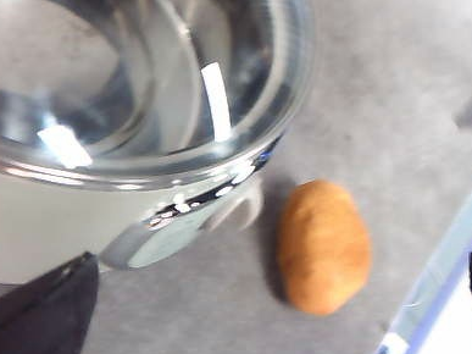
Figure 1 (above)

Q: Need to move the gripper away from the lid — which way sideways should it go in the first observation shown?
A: Right.
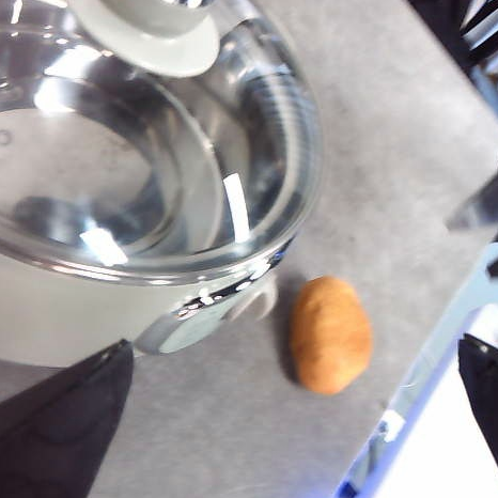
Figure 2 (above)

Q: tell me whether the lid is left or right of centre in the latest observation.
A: Left.
